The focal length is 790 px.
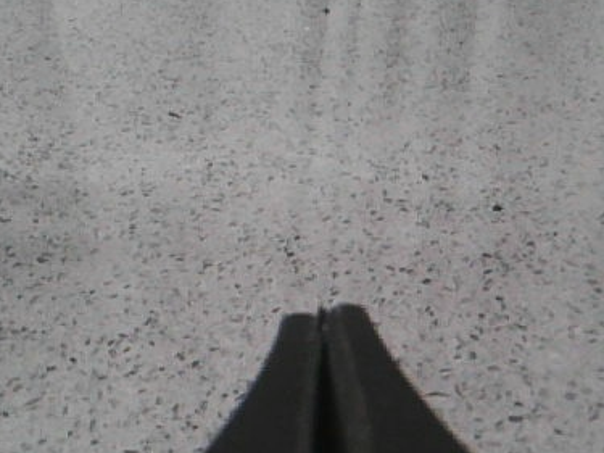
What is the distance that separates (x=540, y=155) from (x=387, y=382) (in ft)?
0.670

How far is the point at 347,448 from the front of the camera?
8.0 centimetres

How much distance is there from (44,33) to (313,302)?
0.734 feet

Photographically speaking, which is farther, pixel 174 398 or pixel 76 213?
pixel 76 213

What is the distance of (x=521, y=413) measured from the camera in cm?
18.9

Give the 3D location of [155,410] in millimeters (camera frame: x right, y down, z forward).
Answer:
(-34, 43, 192)

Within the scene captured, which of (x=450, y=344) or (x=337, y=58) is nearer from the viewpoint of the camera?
(x=450, y=344)

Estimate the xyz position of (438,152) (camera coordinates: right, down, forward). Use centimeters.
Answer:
(4.9, -2.6, 27.9)

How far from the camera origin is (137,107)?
30.8 centimetres

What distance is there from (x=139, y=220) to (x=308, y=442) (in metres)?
0.178

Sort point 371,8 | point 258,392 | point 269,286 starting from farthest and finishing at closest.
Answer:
point 371,8 → point 269,286 → point 258,392

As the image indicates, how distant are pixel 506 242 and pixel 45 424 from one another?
0.447 feet

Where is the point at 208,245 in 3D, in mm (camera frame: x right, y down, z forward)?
(-28, 6, 239)

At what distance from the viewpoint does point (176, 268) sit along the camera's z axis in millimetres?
231

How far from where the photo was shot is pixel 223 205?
0.255 m

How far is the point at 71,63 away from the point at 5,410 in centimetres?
18.8

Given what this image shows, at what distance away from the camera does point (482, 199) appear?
0.256 meters

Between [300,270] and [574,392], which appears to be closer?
[574,392]

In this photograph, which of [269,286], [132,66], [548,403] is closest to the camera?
[548,403]

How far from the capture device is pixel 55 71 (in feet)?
1.097

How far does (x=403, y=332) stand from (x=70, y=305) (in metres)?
0.090

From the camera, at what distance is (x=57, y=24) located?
0.375 m

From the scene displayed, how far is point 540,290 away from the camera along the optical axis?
0.221 metres
